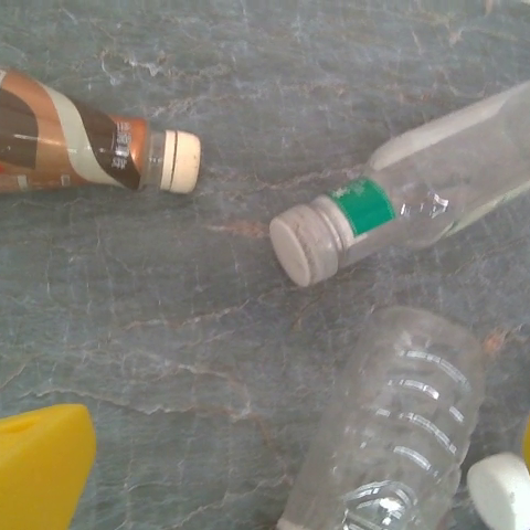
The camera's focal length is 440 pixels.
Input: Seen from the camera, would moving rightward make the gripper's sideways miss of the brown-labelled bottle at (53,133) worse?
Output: yes
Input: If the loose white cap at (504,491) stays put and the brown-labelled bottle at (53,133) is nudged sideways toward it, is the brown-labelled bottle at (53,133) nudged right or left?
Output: right
